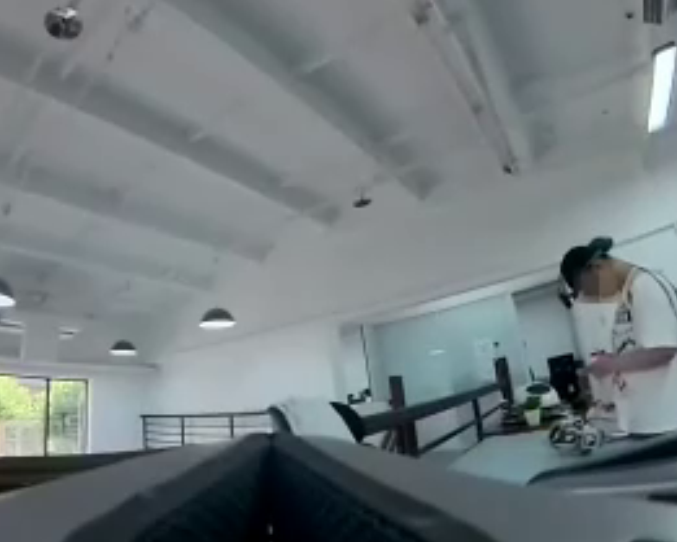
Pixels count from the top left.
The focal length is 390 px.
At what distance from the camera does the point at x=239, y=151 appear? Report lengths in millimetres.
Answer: Looks like 3956 millimetres.
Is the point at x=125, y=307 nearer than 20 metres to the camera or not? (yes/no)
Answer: yes
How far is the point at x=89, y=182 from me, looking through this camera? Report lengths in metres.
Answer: Roughly 3.841 metres from the viewpoint.
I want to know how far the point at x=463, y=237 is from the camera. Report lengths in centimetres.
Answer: Around 489.9 centimetres.
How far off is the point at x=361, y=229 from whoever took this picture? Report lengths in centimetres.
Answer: The point at x=361, y=229 sits about 549.6 centimetres away.
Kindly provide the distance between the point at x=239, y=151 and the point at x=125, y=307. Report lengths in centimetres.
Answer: 402.3 centimetres
